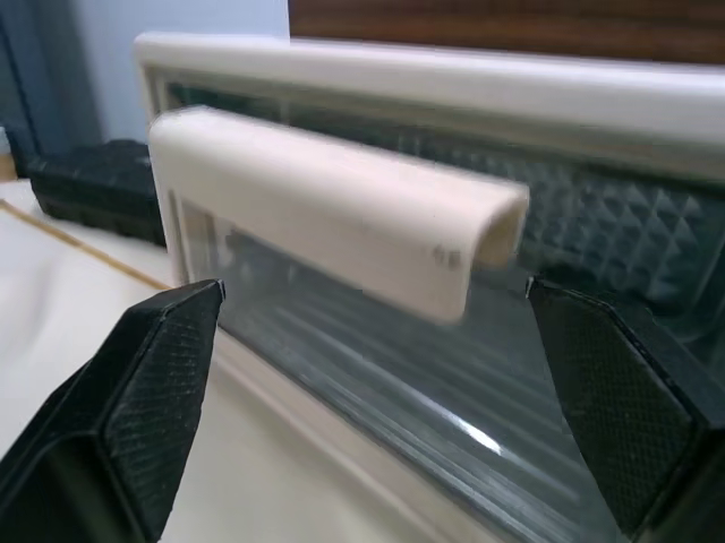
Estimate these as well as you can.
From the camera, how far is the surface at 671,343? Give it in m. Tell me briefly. Close to 0.066 m.
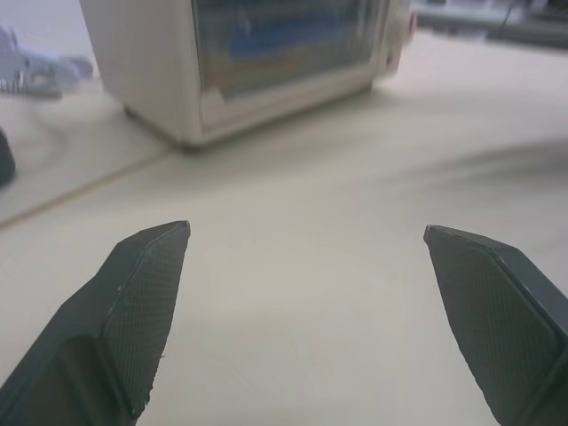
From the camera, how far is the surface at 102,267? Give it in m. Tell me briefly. Close to 0.068 m.
